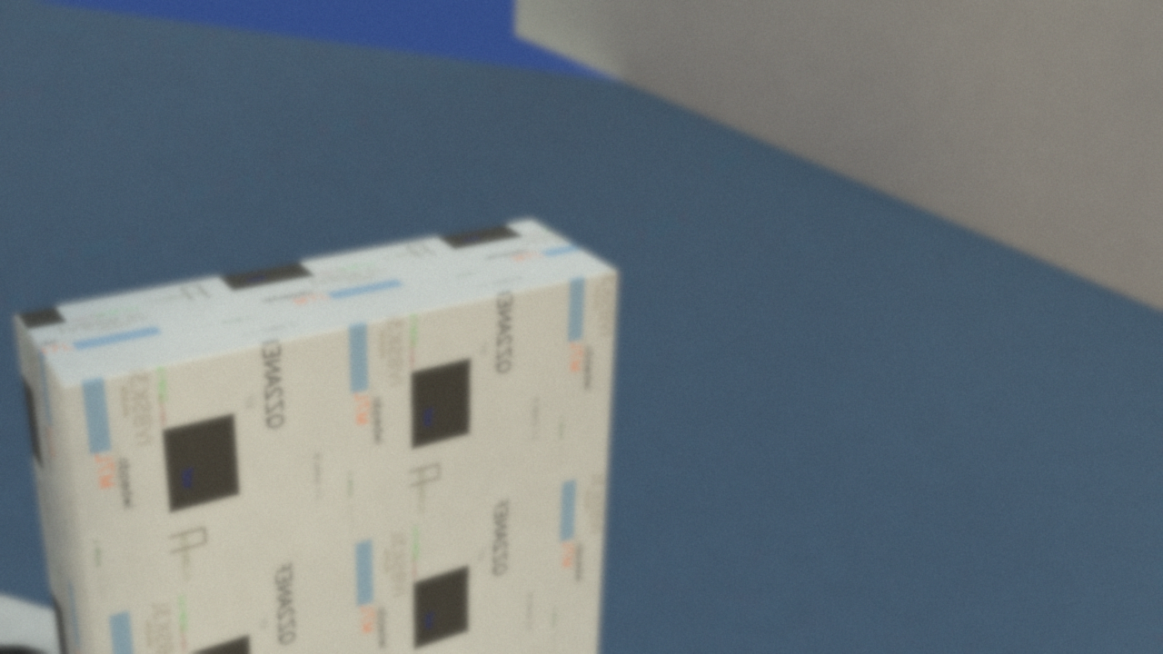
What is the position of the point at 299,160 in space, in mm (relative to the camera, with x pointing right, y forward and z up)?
(-796, 4041, 470)

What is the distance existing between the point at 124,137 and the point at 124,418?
3973 millimetres

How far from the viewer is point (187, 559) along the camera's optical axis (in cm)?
45.4

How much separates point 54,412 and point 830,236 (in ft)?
10.91

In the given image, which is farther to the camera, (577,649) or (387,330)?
(577,649)

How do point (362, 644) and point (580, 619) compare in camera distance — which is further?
point (580, 619)

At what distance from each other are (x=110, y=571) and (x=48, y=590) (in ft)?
6.03

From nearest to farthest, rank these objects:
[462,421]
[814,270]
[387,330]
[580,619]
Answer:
[387,330], [462,421], [580,619], [814,270]

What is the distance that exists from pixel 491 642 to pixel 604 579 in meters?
1.70

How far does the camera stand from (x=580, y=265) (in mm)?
510

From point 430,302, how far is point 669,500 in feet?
6.54

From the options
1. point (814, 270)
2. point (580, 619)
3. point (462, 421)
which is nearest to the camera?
point (462, 421)

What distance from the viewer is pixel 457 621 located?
528 mm

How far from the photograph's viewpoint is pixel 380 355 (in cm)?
46.6

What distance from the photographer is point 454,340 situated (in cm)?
48.0

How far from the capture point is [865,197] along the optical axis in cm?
393.9

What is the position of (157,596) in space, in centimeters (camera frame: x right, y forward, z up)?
(-13.4, 45.3, -8.5)

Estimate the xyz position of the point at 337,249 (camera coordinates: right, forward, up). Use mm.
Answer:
(-584, 3432, 186)

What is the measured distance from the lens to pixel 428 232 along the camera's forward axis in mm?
3557

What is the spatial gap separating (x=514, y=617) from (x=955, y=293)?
2934 mm

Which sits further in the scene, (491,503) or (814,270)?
(814,270)

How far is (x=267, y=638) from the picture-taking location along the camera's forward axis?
1.584 feet

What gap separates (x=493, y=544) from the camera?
52.3 cm
